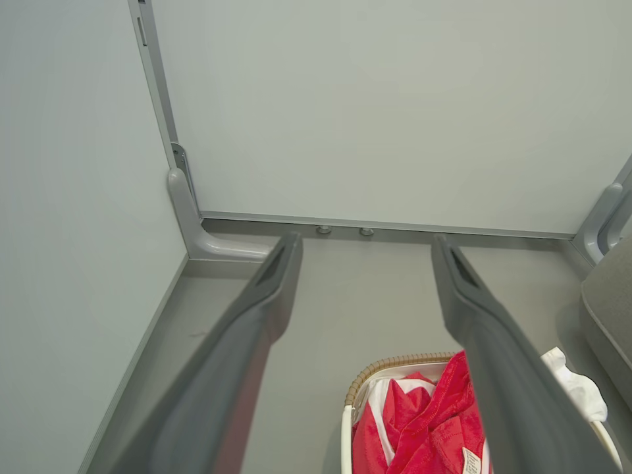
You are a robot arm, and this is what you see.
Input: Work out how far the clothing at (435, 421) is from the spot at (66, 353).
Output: approximately 41.1 centimetres
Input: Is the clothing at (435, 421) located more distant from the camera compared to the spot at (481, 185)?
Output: nope
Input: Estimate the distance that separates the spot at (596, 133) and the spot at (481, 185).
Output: approximately 25.2 centimetres
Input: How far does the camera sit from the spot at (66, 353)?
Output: approximately 35.3 centimetres
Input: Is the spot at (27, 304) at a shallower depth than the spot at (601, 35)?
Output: yep
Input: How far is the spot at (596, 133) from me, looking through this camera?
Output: approximately 57.9 centimetres
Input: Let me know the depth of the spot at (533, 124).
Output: approximately 57.8 centimetres
